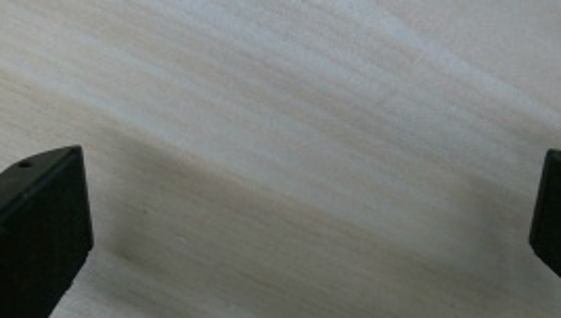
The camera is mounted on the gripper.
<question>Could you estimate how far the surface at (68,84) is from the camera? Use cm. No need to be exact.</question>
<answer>11 cm</answer>
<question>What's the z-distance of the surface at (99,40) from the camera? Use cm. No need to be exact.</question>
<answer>11 cm</answer>
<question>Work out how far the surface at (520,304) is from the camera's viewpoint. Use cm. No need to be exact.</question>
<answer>11 cm</answer>
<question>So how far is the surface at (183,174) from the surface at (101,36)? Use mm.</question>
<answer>39 mm</answer>
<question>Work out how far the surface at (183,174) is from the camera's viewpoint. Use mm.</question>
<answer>106 mm</answer>
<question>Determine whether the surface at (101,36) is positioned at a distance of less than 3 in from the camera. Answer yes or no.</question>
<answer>no</answer>
